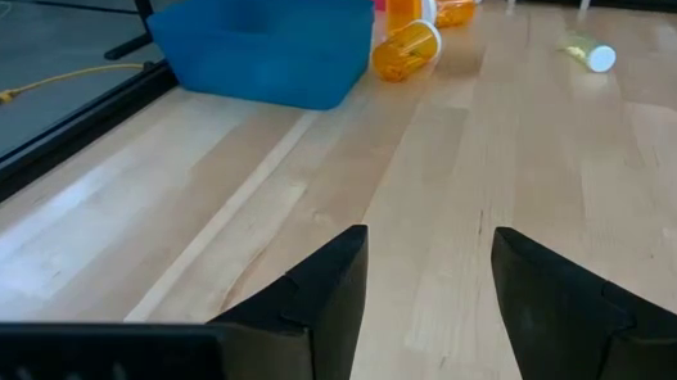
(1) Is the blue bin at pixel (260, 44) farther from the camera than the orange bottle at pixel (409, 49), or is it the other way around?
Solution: orange bottle
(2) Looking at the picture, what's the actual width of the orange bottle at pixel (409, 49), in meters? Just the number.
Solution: 0.044
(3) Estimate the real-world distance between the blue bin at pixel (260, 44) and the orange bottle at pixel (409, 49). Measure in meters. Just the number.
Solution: 0.147
